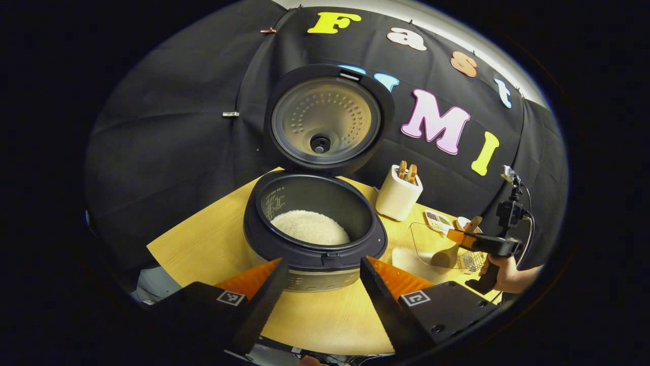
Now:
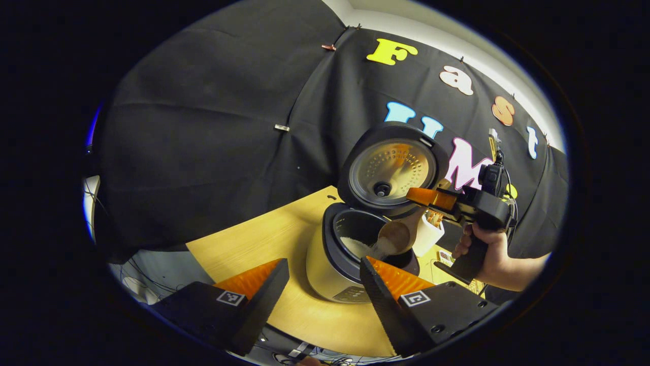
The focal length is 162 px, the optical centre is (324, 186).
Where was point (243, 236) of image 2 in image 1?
[194, 227]
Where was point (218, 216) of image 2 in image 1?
hidden
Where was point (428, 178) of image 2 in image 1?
[374, 121]
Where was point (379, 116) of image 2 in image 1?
hidden
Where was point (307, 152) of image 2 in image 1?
[260, 133]
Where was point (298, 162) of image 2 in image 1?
[254, 145]
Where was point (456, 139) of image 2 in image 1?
[416, 91]
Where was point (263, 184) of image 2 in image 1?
[226, 175]
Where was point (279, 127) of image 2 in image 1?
[227, 114]
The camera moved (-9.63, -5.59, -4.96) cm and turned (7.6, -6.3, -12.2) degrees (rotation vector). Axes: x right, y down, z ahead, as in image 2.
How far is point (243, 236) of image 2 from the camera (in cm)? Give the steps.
In image 1: (194, 227)
Lens distortion: too large to triangulate
Estimated depth ≈ 35.5 cm
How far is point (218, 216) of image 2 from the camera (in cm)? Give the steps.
In image 1: hidden, so can't triangulate
Estimated depth ≈ 76.1 cm
